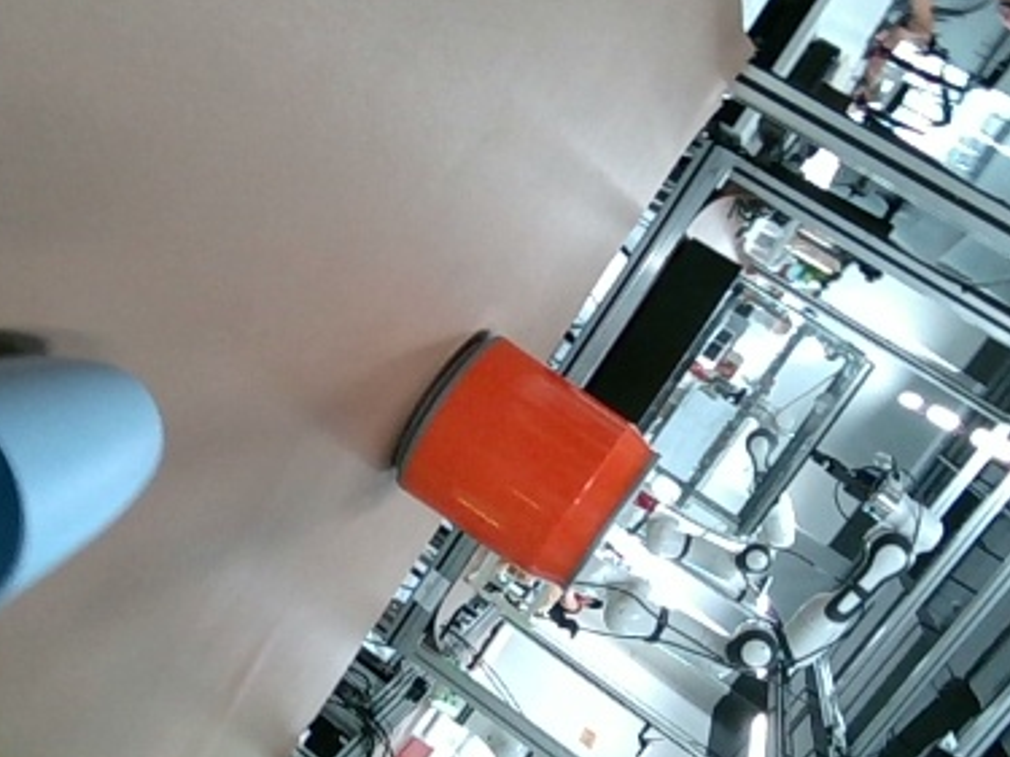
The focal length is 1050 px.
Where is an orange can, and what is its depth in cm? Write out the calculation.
Position in the image: (507, 448)
Edge pixels: (469, 531), (572, 383)
Span in pixels = √((572 − 469)² + (531 − 383)²) = 180 px
True span ≈ 17.0 cm
Distance = focal length × true span ÷ span in pixels = 1050 × 17.0 ÷ 180 = 99.2 cm
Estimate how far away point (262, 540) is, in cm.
80.4
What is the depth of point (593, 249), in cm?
125.7
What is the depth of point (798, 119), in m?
1.28
